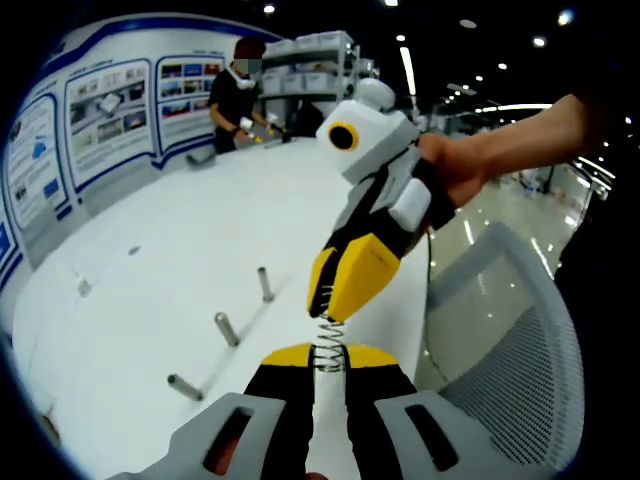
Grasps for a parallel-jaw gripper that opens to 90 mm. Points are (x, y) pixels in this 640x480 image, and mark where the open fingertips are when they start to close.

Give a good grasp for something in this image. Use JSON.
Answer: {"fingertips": [[175, 402], [198, 375]]}

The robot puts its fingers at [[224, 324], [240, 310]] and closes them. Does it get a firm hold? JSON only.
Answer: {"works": false, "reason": "finger_hits_object"}

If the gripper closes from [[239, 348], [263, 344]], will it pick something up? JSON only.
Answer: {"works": false, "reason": "misses"}

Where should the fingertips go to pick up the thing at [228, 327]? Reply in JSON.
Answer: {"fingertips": [[216, 333], [238, 328]]}

